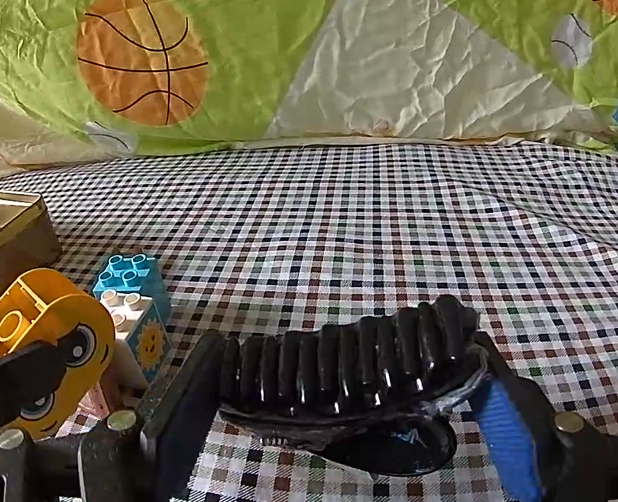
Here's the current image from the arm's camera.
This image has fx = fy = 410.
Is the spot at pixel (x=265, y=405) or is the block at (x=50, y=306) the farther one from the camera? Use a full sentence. In terms of distance to the camera, between the spot at pixel (x=265, y=405) and the block at (x=50, y=306) the larger belongs to the block at (x=50, y=306).
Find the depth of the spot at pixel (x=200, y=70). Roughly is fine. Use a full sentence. Along the camera's viewing axis, the spot at pixel (x=200, y=70) is 15 in out.
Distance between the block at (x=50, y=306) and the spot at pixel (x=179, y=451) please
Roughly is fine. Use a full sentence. The estimated distance from the spot at pixel (x=179, y=451) to the block at (x=50, y=306) is 3 in.
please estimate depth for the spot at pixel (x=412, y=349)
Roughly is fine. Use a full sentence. The spot at pixel (x=412, y=349) has a depth from the camera of 4 in.
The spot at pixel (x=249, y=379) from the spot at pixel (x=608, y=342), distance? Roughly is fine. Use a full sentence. The straight-line distance between the spot at pixel (x=249, y=379) and the spot at pixel (x=608, y=342) is 8 in.
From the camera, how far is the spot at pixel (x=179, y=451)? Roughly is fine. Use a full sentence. Measured from the camera, the spot at pixel (x=179, y=451) is 3 in away.
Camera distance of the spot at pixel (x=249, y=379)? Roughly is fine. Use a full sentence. Judging by eye, the spot at pixel (x=249, y=379) is 4 in from the camera.
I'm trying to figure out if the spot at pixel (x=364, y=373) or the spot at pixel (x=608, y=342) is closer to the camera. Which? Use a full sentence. Checking the spot at pixel (x=364, y=373) against the spot at pixel (x=608, y=342), the one with less depth is the spot at pixel (x=364, y=373).
